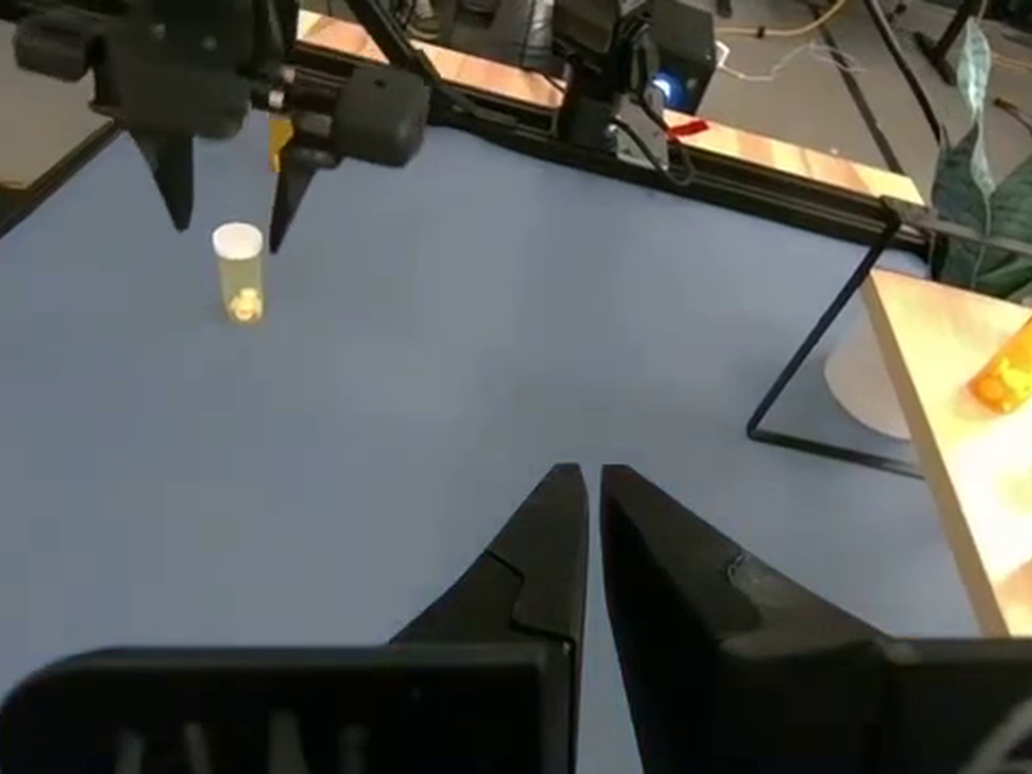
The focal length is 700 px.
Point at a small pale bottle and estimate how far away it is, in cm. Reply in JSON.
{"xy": [239, 244], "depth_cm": 40.6}
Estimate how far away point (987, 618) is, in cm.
24.3
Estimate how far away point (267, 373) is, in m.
0.422
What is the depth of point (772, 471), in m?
0.460
